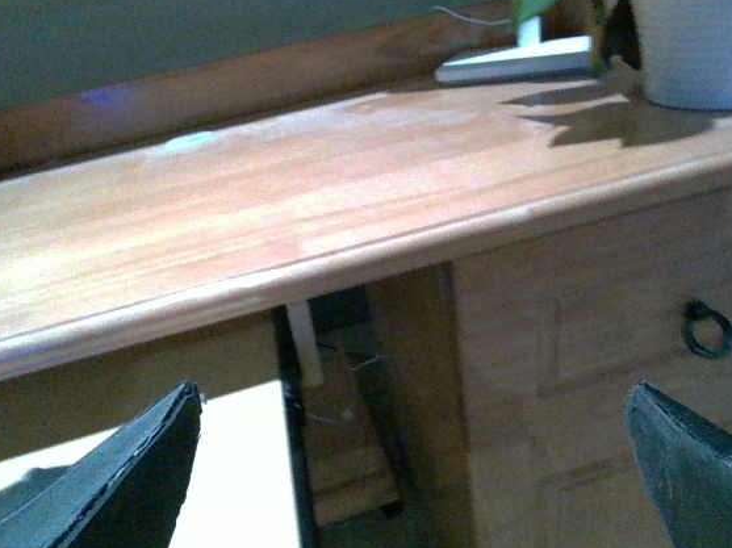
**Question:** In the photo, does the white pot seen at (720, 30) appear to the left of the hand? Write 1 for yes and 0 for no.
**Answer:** 0

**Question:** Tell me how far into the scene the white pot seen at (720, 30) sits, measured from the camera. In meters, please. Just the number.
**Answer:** 0.392

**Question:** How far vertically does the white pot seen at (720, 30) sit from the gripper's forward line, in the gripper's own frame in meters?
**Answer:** up 0.040

